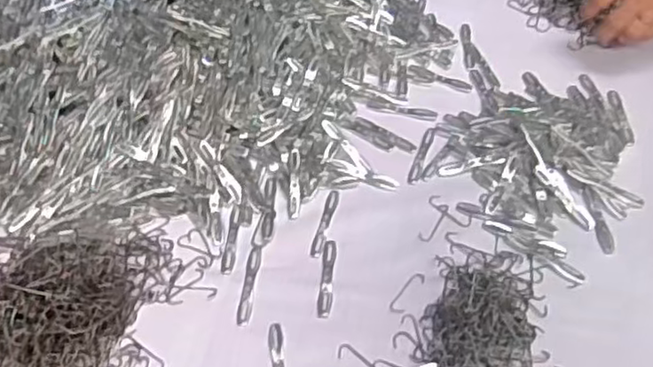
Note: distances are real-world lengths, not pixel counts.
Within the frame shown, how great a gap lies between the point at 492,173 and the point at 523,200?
0.037 m

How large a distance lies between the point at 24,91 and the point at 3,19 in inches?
5.13

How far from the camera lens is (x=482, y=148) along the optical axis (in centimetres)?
61.1

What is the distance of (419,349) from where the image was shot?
1.635 feet

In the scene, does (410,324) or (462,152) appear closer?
(410,324)

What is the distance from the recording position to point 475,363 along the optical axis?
0.482 m

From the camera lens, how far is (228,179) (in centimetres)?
59.8

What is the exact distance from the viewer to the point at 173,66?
24.96 inches

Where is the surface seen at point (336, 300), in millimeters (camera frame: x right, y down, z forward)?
(8, 94, 529)

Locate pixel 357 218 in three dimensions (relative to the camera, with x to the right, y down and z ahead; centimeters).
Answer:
(2.7, 3.1, 57.9)

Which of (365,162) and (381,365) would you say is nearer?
(381,365)

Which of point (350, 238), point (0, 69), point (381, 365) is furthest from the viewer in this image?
point (0, 69)

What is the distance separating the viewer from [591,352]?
49.0cm

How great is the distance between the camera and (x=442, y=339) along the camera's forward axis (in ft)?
1.630

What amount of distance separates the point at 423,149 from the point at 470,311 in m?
0.179

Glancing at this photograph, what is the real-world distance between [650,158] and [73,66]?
21.63 inches

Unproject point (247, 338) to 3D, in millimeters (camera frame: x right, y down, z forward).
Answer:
(-61, 120, 513)

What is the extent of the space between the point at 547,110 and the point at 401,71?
0.152m

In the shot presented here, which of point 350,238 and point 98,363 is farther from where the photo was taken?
point 350,238

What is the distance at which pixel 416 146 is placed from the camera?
626 millimetres

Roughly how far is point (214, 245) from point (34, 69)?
0.269m

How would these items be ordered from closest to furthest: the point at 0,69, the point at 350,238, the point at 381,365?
the point at 381,365, the point at 350,238, the point at 0,69

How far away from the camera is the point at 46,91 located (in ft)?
2.101
